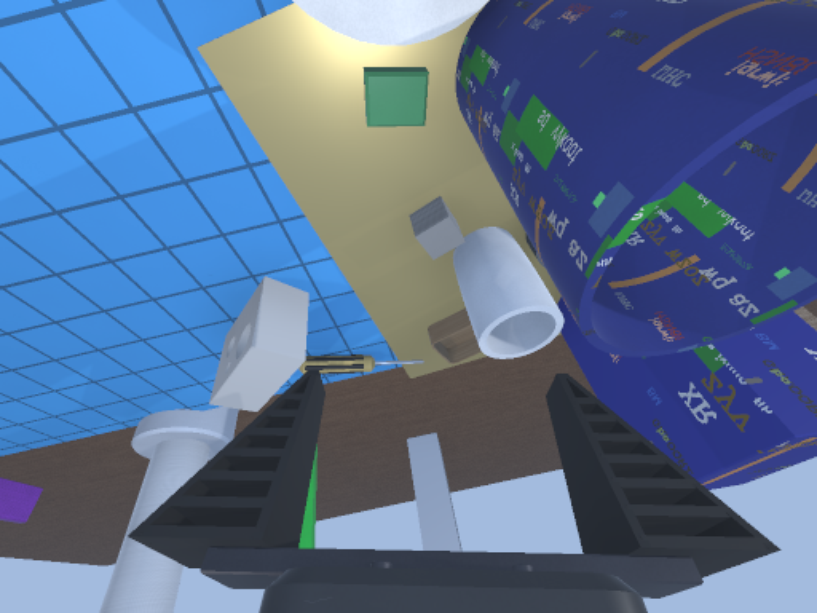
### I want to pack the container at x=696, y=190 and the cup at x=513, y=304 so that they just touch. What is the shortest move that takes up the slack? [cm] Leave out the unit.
4.9

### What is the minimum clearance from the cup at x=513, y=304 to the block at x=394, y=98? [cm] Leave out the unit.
8.0

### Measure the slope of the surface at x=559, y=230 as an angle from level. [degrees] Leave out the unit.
88

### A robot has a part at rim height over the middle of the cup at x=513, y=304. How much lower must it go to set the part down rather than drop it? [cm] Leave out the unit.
7.0

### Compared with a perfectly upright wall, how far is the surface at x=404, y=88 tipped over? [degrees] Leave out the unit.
90

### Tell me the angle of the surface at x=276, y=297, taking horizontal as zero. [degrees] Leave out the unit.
90

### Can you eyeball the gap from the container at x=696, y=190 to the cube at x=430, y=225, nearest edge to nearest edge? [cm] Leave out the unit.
3.7

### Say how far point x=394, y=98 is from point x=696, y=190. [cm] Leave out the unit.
12.3

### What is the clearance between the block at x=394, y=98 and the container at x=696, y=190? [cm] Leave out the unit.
1.4

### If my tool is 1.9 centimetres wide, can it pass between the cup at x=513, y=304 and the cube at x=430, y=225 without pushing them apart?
no

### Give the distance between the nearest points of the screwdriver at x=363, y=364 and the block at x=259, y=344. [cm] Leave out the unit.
2.8

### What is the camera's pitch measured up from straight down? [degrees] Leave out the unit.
49

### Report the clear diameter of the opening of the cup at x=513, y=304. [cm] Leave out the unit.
4.0

